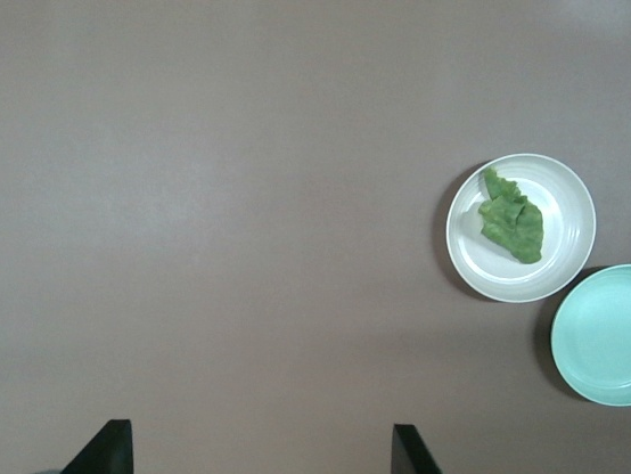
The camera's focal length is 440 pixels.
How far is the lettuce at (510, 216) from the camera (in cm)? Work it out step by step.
Actual size ≈ 7.7 cm
Edge pixels: (492, 242), (526, 195)
Size in the image = √((526 − 492)² + (242 − 195)²) = 58 px
Depth = focal length × actual size ÷ size in the image = 440 × 7.7 ÷ 58 = 58.4 cm
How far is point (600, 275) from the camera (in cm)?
59.5
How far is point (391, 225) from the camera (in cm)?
61.3
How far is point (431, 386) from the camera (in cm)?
63.6
